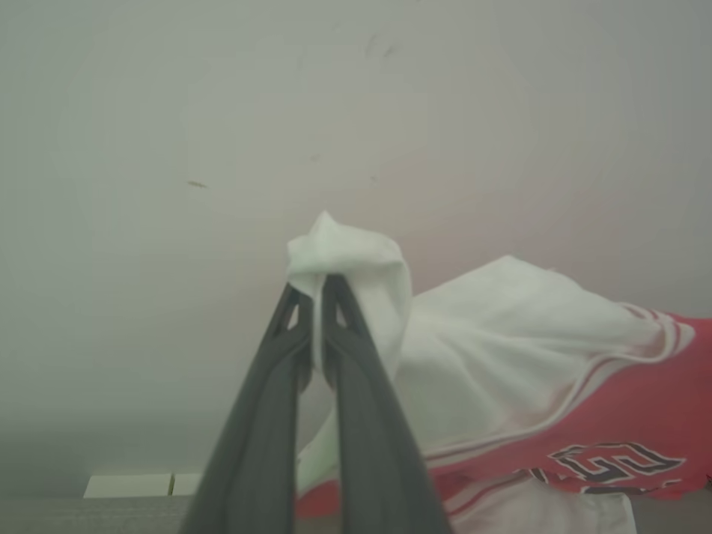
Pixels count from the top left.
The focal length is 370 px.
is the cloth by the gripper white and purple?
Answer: no, the cloth is white and red.
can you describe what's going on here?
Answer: a dark gripper is pinching a bunched-up bit of fabric and holding it up. the rest of the fabric trails off to the right, with dark-outlined lettering near the bottom. behind it is a plain, pale surface with a few small marks.
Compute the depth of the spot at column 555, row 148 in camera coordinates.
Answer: 25.7 cm.
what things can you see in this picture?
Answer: gripper jaws, a piece of fabric, a pale wall
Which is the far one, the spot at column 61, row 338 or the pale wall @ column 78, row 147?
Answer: The spot at column 61, row 338.
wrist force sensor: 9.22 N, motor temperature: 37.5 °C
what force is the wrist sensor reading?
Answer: the wrist force sensor reads 9.22 N.
